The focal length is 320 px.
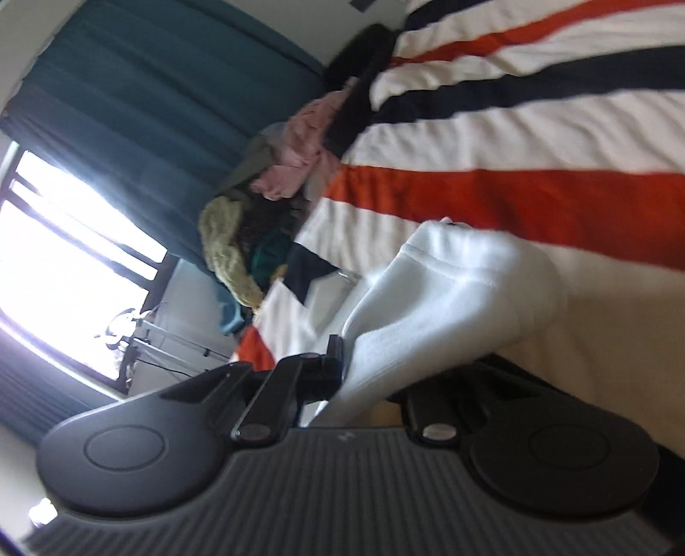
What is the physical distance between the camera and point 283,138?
139.5 centimetres

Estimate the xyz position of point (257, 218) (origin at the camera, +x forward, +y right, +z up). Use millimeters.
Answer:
(1335, -400, 210)

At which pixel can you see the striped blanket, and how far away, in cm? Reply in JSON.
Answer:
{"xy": [514, 193], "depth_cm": 29.6}

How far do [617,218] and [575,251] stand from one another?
0.158 ft

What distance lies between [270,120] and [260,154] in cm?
40.2

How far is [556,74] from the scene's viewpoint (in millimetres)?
292

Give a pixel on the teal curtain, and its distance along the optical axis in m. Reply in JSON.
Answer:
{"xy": [150, 107], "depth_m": 1.346}

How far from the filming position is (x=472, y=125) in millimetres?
399

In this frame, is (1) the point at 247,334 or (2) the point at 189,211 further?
(2) the point at 189,211

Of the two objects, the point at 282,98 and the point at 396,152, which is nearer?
the point at 396,152

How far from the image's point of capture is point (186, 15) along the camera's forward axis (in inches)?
50.68

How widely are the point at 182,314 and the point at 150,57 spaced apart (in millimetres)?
1537

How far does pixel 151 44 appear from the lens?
4.093 ft

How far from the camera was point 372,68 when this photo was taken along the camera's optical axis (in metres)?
1.10

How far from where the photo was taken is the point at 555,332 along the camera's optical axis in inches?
7.94

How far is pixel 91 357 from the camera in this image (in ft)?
5.04

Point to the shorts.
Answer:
(450, 291)

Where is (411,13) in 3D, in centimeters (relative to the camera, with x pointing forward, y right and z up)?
(69.9, 17.8, 73.4)

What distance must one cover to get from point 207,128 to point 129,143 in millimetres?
458
